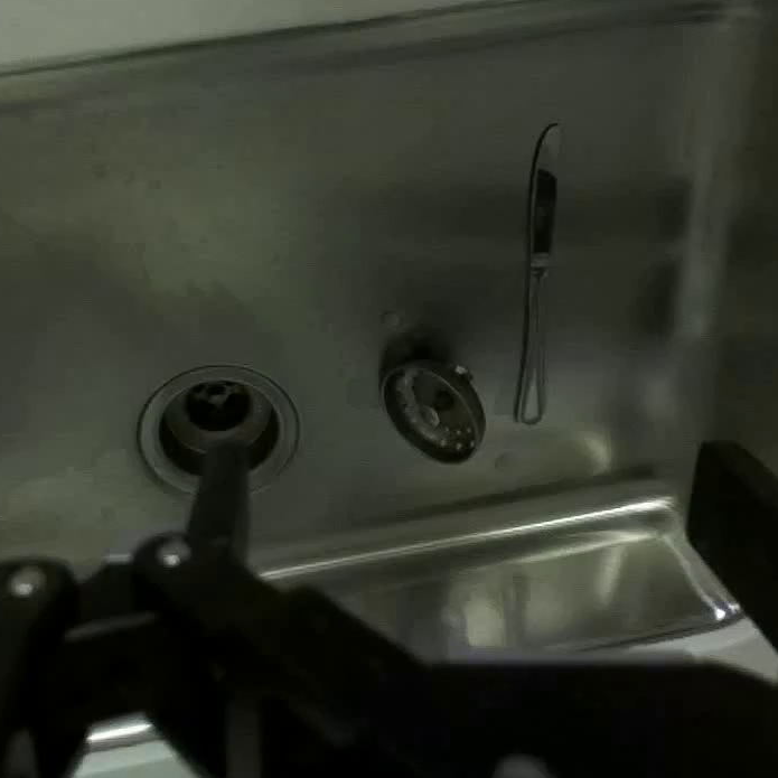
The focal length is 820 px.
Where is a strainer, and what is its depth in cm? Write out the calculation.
Pixel: (433, 411)
Edge pixels: (413, 360), (459, 463)
Size in the image = sqrt((459 - 413)**2 + (463 - 360)**2) = 113 px
Actual size ~ 7.8 cm
Distance from the camera = focal length * actual size / size in the image = 820 * 7.8 / 113 = 56.6 cm
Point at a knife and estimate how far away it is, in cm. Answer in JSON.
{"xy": [537, 265], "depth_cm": 55.6}
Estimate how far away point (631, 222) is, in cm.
54.6
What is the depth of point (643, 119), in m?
0.512
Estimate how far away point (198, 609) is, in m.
0.102
